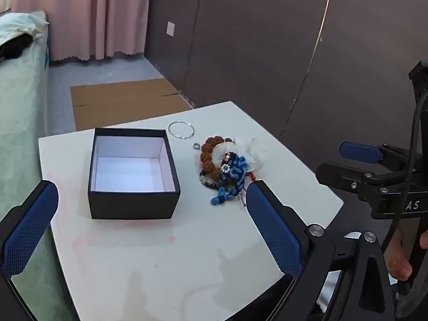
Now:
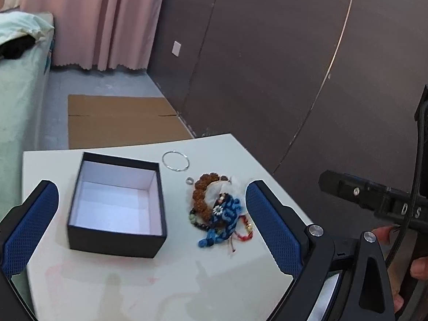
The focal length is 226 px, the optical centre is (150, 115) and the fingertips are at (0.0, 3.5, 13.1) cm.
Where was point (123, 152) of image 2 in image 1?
[132, 125]
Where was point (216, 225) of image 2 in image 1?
[226, 183]
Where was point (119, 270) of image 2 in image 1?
[140, 233]
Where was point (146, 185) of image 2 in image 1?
[156, 154]
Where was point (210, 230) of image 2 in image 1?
[220, 189]
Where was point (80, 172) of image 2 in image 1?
[94, 147]
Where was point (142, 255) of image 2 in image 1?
[160, 217]
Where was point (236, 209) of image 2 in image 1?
[243, 166]
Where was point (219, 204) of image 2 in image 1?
[226, 163]
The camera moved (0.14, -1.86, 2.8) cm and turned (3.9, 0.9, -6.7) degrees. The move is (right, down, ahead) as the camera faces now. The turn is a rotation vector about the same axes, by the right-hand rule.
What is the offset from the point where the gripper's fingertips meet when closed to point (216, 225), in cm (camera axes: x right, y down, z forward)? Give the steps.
Match in image 1: (226, 183)
Lens distortion: too large to triangulate
Estimated depth ≈ 27.5 cm
Right of the camera ≈ 9.0 cm
Down from the camera ≈ 15.1 cm
From the fingertips = (right, down, depth) − fingertips = (9.0, 15.1, 27.5) − (0.0, 3.5, 13.1) = (9.0, 11.6, 14.4) cm
Would closing now pinch that exact spot? no
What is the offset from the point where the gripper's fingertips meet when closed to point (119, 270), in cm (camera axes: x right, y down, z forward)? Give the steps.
Match in image 1: (140, 233)
Lens distortion: too large to triangulate
Estimated depth ≈ 21.0 cm
Right of the camera ≈ -3.6 cm
Down from the camera ≈ 17.5 cm
From the fingertips = (right, down, depth) − fingertips = (-3.6, 17.5, 21.0) − (0.0, 3.5, 13.1) = (-3.6, 14.0, 7.9) cm
Would closing now pinch that exact spot? no
